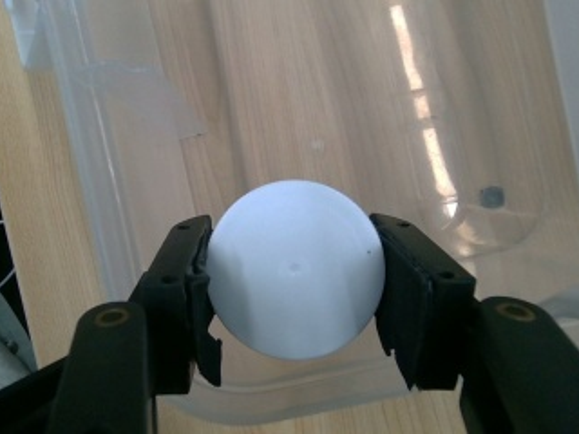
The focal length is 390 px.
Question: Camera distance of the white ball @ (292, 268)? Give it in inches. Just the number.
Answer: 3

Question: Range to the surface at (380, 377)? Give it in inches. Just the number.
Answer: 8

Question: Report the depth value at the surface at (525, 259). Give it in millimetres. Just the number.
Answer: 209

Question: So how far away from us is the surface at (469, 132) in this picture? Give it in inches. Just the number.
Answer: 8

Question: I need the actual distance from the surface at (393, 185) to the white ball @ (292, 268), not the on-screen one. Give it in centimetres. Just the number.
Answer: 13

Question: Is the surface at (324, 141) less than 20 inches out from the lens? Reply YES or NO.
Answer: YES

